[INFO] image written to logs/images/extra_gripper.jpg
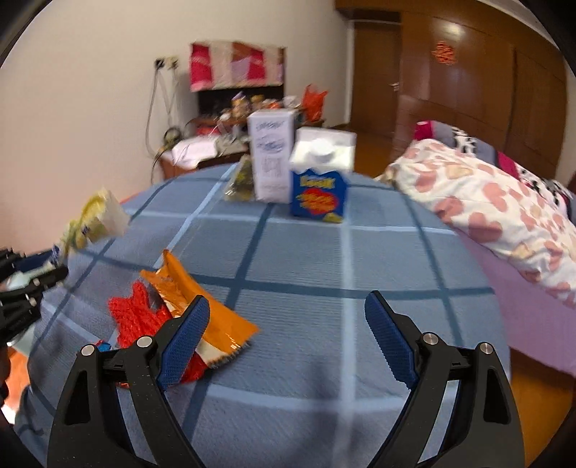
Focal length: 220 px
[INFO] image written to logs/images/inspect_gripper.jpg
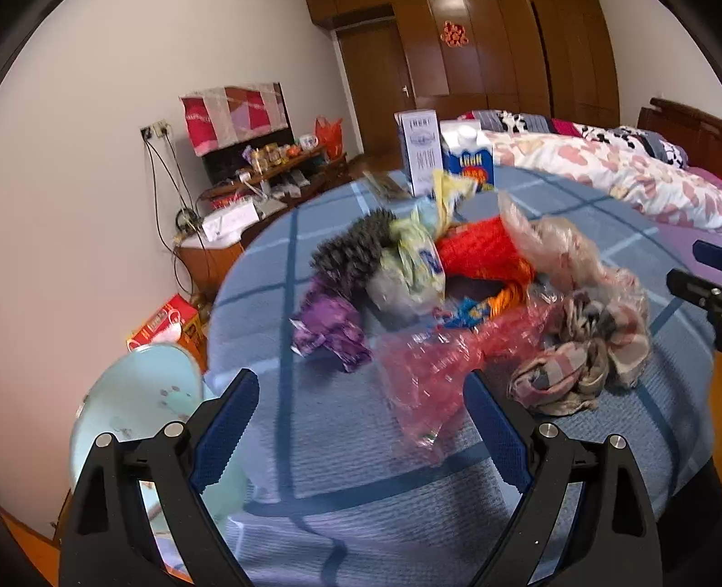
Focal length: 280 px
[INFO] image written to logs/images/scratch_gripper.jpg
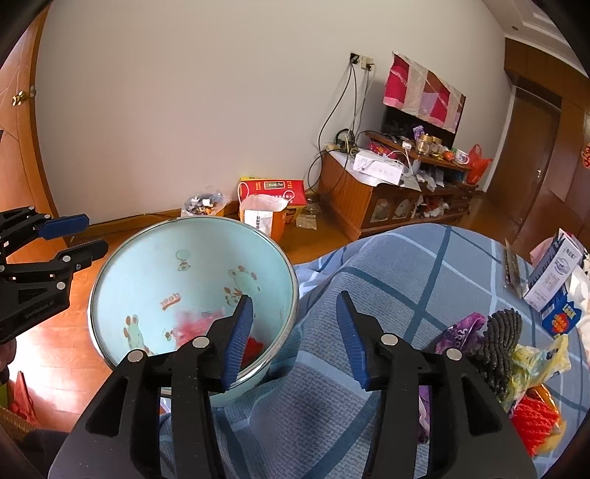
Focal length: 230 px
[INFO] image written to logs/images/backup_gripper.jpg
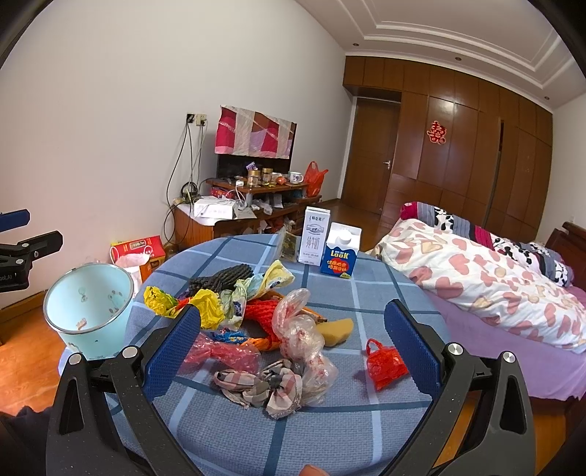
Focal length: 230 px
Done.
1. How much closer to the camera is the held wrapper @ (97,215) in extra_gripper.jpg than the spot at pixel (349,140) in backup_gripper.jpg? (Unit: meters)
3.710
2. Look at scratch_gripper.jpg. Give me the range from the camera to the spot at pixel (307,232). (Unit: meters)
1.303
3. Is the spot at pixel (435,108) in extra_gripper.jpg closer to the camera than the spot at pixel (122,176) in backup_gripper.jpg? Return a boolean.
False
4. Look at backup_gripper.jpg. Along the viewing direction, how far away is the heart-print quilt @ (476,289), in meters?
0.617
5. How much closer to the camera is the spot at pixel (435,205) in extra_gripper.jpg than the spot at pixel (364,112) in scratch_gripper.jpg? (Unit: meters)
0.744
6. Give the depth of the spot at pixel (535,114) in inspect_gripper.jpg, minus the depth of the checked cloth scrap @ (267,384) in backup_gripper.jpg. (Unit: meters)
2.053
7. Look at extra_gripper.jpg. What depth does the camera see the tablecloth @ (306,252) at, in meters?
0.243
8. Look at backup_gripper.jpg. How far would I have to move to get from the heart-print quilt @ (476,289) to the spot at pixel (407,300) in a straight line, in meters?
0.492
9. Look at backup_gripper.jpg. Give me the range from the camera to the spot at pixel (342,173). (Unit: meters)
4.080
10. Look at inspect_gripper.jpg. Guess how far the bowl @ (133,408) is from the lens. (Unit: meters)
0.256
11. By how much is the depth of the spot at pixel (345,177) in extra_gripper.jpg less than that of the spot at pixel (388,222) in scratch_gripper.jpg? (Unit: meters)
1.024
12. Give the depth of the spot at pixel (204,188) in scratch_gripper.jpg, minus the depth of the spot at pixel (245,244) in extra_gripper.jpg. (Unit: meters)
0.967
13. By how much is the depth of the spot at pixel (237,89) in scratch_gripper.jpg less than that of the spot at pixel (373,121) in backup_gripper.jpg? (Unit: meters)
2.511
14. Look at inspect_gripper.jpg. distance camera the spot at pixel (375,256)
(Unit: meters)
0.186
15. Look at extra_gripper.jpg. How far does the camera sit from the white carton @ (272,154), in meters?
0.277
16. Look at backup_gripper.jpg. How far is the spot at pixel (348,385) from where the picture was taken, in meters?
0.239
